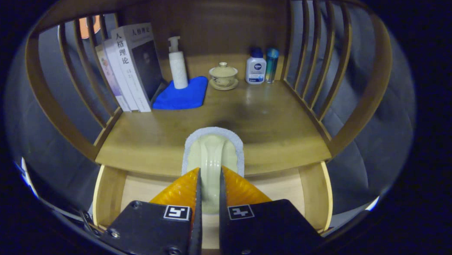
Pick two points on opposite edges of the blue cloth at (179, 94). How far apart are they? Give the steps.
Physical span ~ 14.1 cm
Edge pixels: (156, 99), (205, 90)
Apparent span = sqrt((205 - 156)**2 + (99 - 90)**2) = 50 px
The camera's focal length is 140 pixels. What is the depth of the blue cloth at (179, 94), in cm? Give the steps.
Distance = focal length * physical span / apparent span = 140 * 14.1 / 50 = 39.5 cm
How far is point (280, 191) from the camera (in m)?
0.265
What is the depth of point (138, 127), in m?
0.307
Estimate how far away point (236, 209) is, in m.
0.061
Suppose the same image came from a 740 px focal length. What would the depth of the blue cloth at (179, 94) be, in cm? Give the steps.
Distance = focal length * physical span / apparent span = 740 * 14.1 / 50 = 208.7 cm
